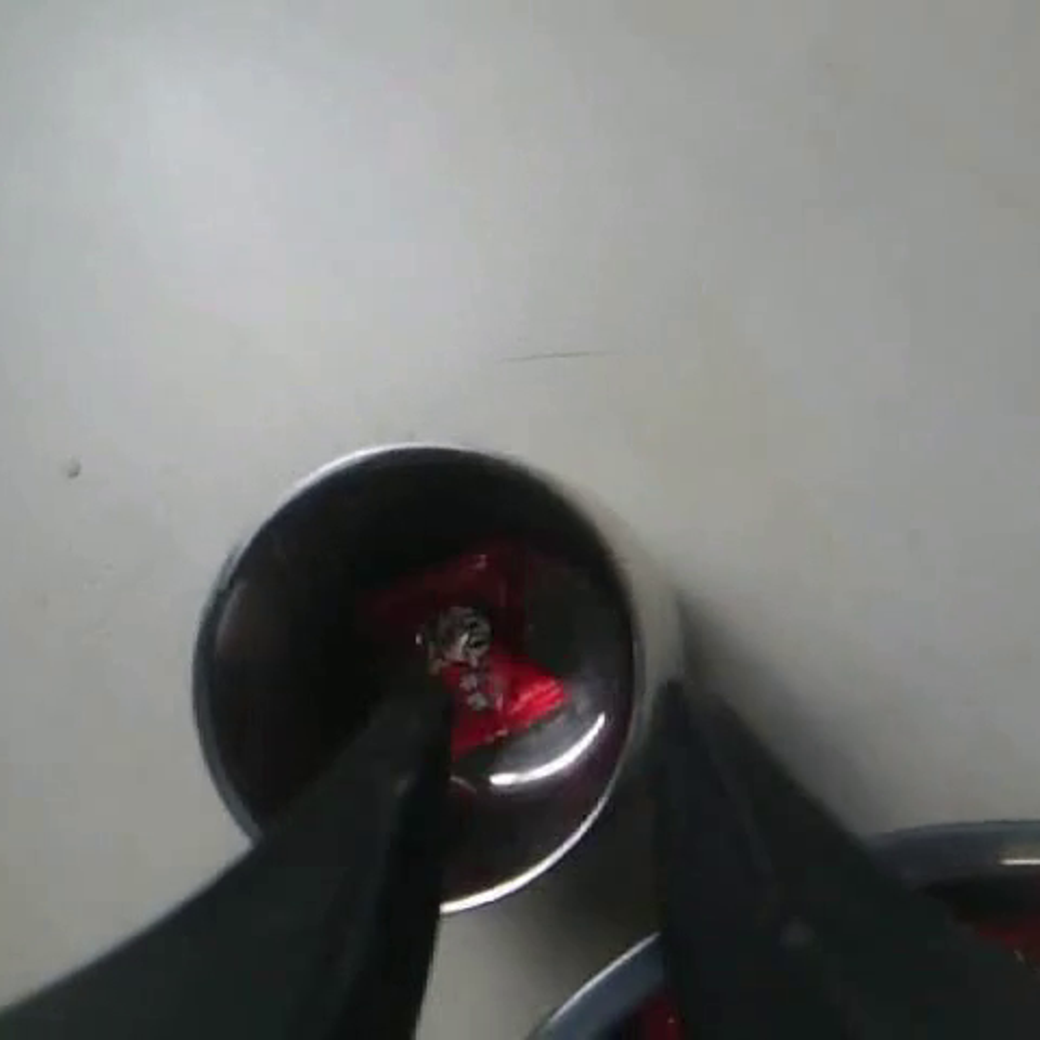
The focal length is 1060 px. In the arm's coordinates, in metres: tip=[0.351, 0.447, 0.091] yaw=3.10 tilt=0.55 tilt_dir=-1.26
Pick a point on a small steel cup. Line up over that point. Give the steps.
Small steel cup: pixel (287, 670)
Spot straight below the gripper: (640, 711)
Gap right in the image ≈ -0.052 m
Gap up in the image ≈ 0.008 m
Image right, in the arm's axes = (cos(yaw), sin(yaw)) = (cos(3.10), sin(3.10)) = (-0.999, 0.042)
Image up, in the arm's axes = (-sin(yaw), cos(yaw)) = (-0.042, -0.999)
Move = gap right × image right + gap up × image up = -0.052 × (-0.999, 0.042) + 0.008 × (-0.042, -0.999) = (0.052, -0.010) m
Goal = tip + move = (0.351, 0.447) + (0.052, -0.010) = (0.403, 0.437) m
Distance to move = √(0.052² + (-0.010)²) = 0.053 m
Already lined up (within 0.02 m)? 0.053 ≥ 0.02, so no
